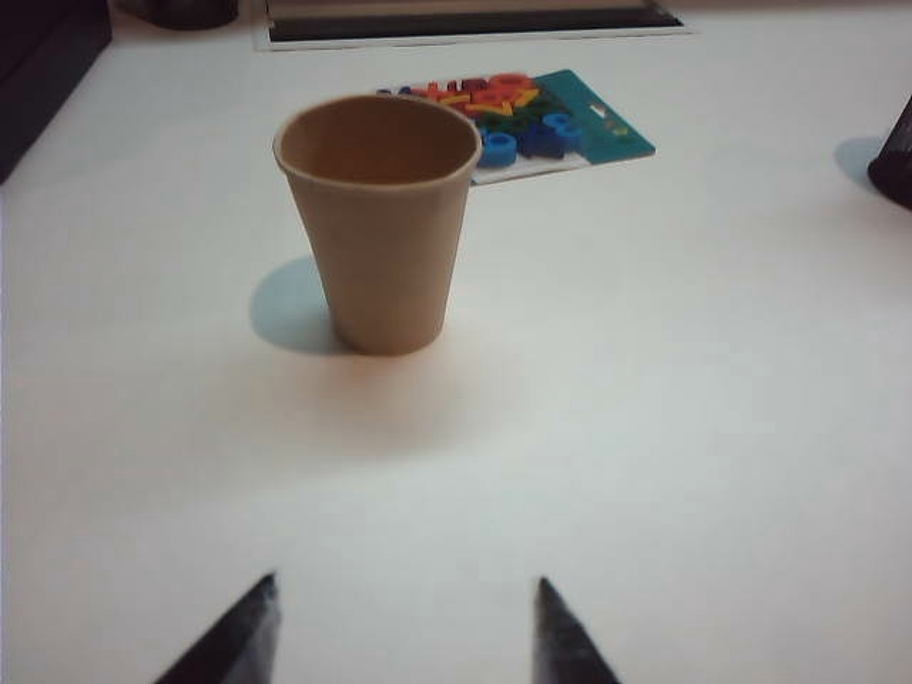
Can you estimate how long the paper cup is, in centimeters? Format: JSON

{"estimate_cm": 10.3}

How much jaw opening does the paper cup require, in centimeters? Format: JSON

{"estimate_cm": 6.3}

